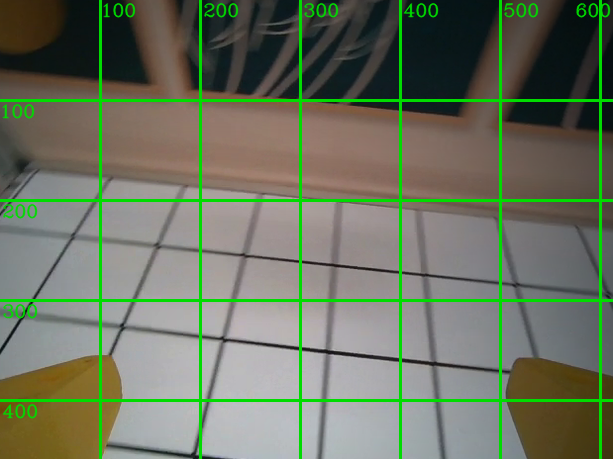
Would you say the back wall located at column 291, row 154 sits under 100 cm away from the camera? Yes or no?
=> yes
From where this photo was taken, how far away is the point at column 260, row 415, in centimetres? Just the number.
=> 32.8
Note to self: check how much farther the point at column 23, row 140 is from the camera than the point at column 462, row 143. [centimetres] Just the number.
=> 7.3
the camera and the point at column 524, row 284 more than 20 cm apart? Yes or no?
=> yes
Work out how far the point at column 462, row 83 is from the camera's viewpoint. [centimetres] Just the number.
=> 40.3
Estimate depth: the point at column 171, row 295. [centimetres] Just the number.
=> 40.0
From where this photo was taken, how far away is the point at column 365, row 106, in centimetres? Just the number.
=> 43.4
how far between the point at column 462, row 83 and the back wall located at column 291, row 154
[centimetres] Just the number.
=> 21.0
